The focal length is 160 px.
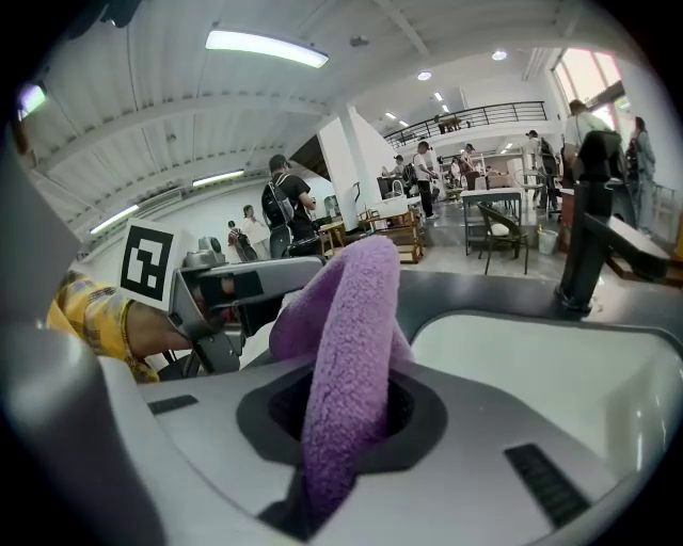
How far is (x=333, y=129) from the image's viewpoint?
282.4cm

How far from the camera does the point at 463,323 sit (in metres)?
0.17

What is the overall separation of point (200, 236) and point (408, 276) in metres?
5.31

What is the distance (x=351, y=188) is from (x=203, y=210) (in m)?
4.09

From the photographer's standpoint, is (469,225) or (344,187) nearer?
(469,225)

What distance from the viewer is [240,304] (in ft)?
0.41

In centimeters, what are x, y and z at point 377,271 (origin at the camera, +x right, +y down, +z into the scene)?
(1.5, -0.1, 7.6)

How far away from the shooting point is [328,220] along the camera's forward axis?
3.49m

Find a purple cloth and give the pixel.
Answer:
(353, 309)

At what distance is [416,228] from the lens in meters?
2.02

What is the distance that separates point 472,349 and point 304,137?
406.6 centimetres

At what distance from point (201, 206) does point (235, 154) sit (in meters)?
1.93

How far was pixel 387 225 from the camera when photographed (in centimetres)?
279.4

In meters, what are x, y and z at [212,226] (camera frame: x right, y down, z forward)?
(-3.715, -1.312, 3.692)

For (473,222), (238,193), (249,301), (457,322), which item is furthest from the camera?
(238,193)

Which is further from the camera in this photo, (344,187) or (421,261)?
(344,187)

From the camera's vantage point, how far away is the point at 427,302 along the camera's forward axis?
8.87 inches

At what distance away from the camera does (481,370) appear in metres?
0.12
